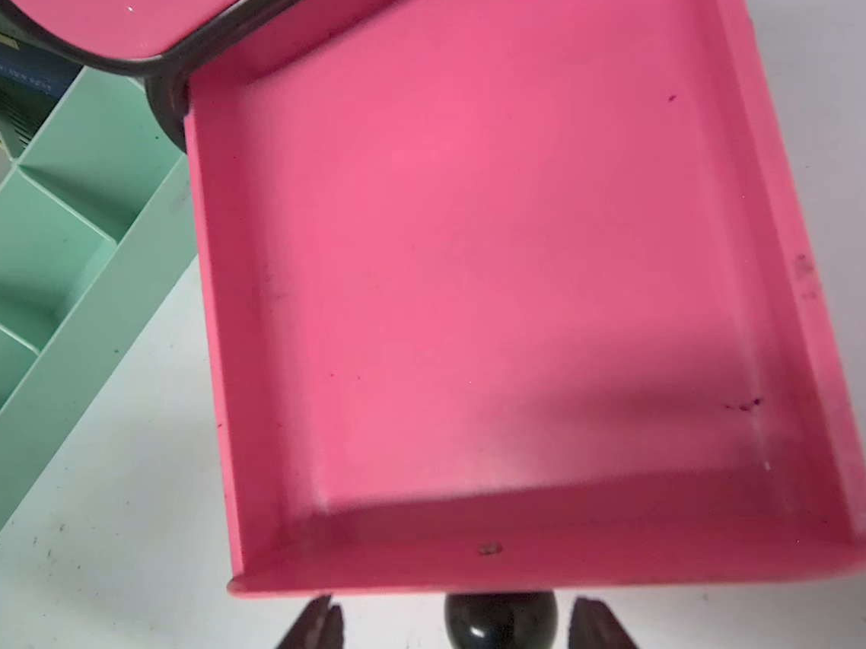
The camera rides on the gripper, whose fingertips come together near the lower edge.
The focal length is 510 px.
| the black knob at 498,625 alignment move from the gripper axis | right 1.3 centimetres / down 3.2 centimetres |
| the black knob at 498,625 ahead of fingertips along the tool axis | 2.3 centimetres |
